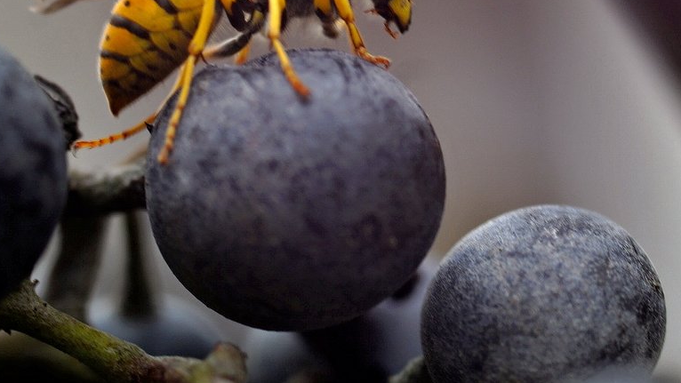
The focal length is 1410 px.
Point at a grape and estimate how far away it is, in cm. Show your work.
Pixel: (295, 190)
Endpoints: (155, 228), (438, 152)
Apparent size = sqrt((438 - 155)^2 + (228 - 152)^2) = 293 px
Actual size ≈ 1.1 cm
Distance from the camera = focal length * actual size / apparent size = 1410 * 1.1 / 293 = 5.3 cm
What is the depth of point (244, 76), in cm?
5.6
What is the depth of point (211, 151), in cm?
5.4
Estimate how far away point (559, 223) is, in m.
0.057
